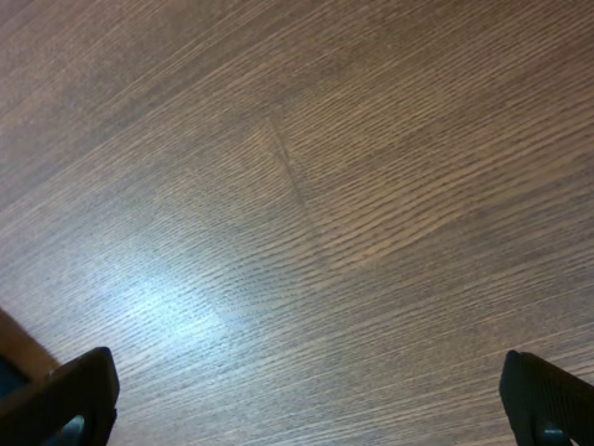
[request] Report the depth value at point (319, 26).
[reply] 0.225 meters
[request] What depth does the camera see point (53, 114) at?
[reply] 0.296 meters
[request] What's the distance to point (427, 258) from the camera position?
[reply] 0.200 meters
